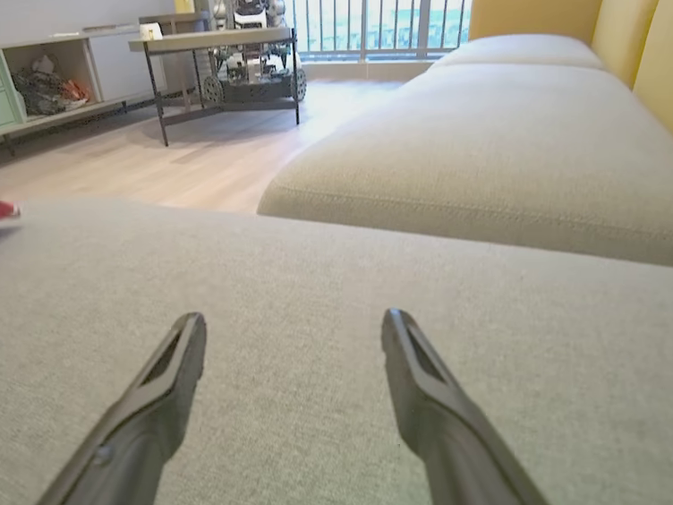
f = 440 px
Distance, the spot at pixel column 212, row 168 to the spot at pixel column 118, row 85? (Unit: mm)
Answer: They're about 1162 mm apart.
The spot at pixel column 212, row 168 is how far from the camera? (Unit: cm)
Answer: Maybe 180.5 cm.
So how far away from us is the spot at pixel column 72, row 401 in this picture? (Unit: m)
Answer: It's 0.191 m away.
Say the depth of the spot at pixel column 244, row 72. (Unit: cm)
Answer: Approximately 298.5 cm.
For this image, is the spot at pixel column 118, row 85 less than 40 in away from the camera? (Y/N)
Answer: N
